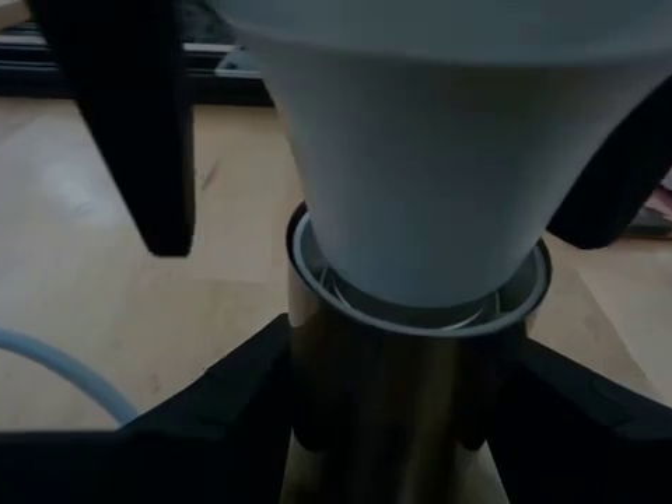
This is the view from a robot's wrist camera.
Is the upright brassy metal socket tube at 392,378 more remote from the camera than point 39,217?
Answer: no
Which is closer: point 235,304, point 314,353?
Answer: point 314,353
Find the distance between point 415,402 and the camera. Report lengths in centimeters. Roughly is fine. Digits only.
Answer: 7
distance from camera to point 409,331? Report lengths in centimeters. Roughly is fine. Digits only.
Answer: 6
